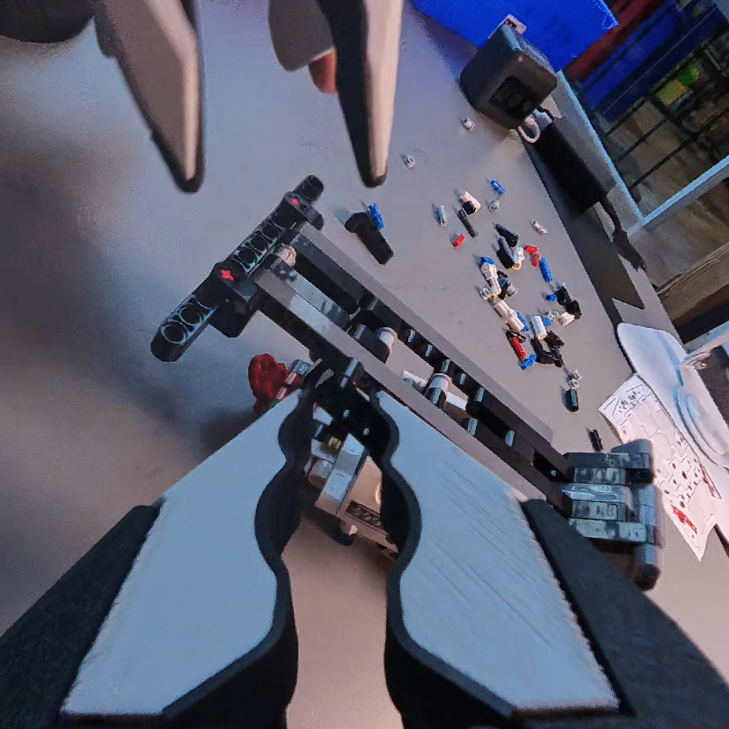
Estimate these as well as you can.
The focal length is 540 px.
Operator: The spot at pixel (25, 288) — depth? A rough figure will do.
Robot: 18 cm
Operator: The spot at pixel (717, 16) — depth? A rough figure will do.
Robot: 423 cm
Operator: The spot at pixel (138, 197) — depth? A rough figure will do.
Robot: 24 cm
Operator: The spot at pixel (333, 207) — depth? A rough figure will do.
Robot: 33 cm
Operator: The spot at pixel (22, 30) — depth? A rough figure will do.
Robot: 24 cm
